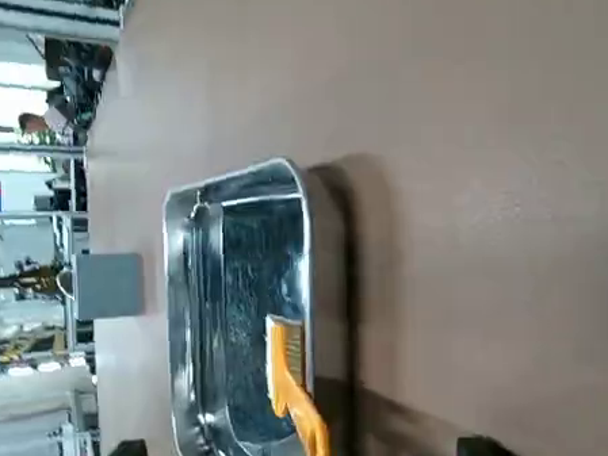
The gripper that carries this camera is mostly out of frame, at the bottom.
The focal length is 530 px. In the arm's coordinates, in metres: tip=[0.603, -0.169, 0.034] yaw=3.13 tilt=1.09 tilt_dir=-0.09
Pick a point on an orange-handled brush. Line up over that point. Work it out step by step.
Orange-handled brush: at (294, 398)
Going straight down, the gripper lands at: (314, 438)
Error right in the picture ~ -0.032 m
Error up in the picture ~ 0.003 m
Picture right, in the arm's axes = (cos(yaw), sin(yaw)) = (cos(3.13), sin(3.13)) = (-1.000, 0.012)
Picture up, in the arm's axes = (-sin(yaw), cos(yaw)) = (-0.012, -1.000)
Move = error right * picture right + error up * picture up = -0.032 * (-1.000, 0.012) + 0.003 * (-0.012, -1.000) = (0.032, -0.003) m
Target = tip + move = (0.603, -0.169) + (0.032, -0.003) = (0.635, -0.172) m
Length of the move = sqrt(0.032**2 + (-0.003)**2) = 0.032 m
Already lined up (within 0.02 m)? 0.032 >= 0.02, so no
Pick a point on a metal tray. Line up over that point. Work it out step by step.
Metal tray: at (191, 336)
Going straight down, the gripper lands at: (314, 438)
Error right in the picture ~ -0.284 m
Error up in the picture ~ -0.020 m, ignoring height (the point only appears above the landing spot because of the viewpoint)
Picture right, in the arm's axes = (cos(yaw), sin(yaw)) = (cos(3.13), sin(3.13)) = (-1.000, 0.012)
Picture up, in the arm's axes = (-sin(yaw), cos(yaw)) = (-0.012, -1.000)
Move = error right * picture right + error up * picture up = -0.284 * (-1.000, 0.012) + (-0.020) * (-0.012, -1.000) = (0.284, 0.017) m
Target = tip + move = (0.603, -0.169) + (0.284, 0.017) = (0.887, -0.152) m
Length of the move = sqrt(0.284**2 + 0.017**2) = 0.285 m
Already lined up (within 0.02 m)? 0.285 >= 0.02, so no
